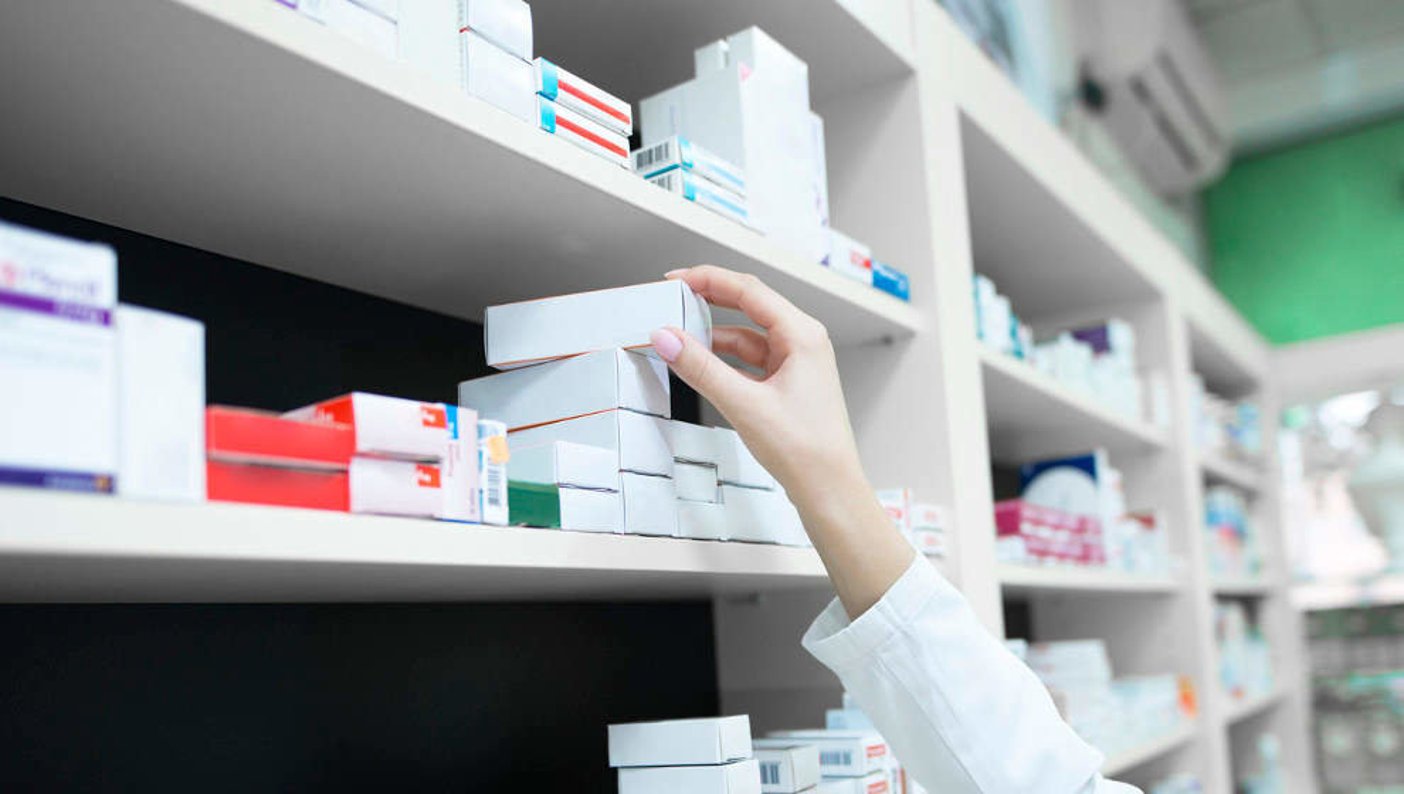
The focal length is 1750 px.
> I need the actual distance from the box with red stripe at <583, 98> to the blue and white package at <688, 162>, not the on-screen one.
10.4 centimeters
